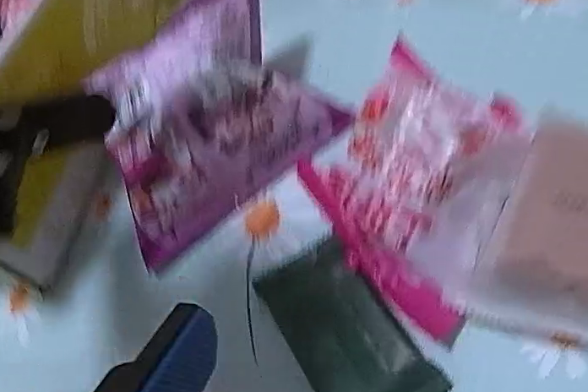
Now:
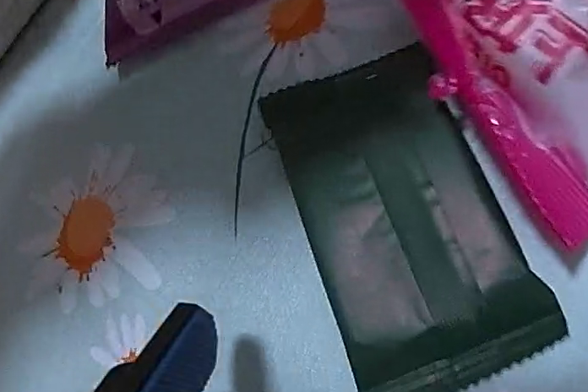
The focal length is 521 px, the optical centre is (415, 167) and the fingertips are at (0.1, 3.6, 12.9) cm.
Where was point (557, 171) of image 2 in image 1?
[426, 298]
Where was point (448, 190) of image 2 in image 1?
[368, 318]
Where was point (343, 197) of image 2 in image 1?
[311, 332]
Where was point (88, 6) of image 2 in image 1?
[117, 222]
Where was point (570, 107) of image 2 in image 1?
[423, 261]
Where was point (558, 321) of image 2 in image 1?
[444, 381]
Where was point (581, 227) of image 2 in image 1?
[446, 328]
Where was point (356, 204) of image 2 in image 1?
[319, 335]
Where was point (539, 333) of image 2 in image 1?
[435, 388]
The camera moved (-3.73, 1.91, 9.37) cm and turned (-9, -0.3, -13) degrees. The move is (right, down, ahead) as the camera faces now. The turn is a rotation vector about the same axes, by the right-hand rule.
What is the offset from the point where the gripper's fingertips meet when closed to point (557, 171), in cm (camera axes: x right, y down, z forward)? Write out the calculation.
Same point in image 1: (426, 298)
Lens distortion: small
Without the rotation = (426, 298) rotated by (9, 0.3, 13) degrees = (409, 214)
Shift in x = 409 - 557 = -148 px
Pixels from centre = 409 - 415 = -6 px
Depth = (focal length · move right - pixels from centre · move ahead) / shift = (521 · (-3.73) - (-6) · 9.37) / (-148) = (-1943.33 - (-56.22)) / (-148) = -1887.11 / (-148) = 12.8 cm
Right of the camera = (x - centre x) · depth / focal length = (557 - 415) · 12.8 / 521 = 3.5 cm
Down from the camera = (y - centre y) · depth / focal length = (171 - 167) · 12.8 / 521 = 0.1 cm
Offset = (right, down, depth) - fingertips = (3.5, 0.1, 12.8) - (0.1, 3.6, 12.9) = (3.4, -3.5, -0.1) cm
Would the fingertips close on that exact spot? no
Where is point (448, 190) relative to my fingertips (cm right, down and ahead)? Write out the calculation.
Same point in image 1: (368, 318)
Lens distortion: small
Without the rotation = (368, 318) rotated by (9, 0.3, 13) degrees = (349, 220)
Shift in x = 349 - 448 = -99 px
Pixels from centre = 349 - 415 = -66 px
Depth = (focal length · move right - pixels from centre · move ahead) / shift = (521 · (-3.73) - (-66) · 9.37) / (-99) = (-1943.33 - (-618.42)) / (-99) = -1324.91 / (-99) = 13.4 cm
Right of the camera = (x - centre x) · depth / focal length = (448 - 415) · 13.4 / 521 = 0.8 cm
Down from the camera = (y - centre y) · depth / focal length = (190 - 167) · 13.4 / 521 = 0.6 cm
Offset = (right, down, depth) - fingertips = (0.8, 0.6, 13.4) - (0.1, 3.6, 12.9) = (0.7, -3.0, 0.5) cm
Would the fingertips close on that exact spot? no
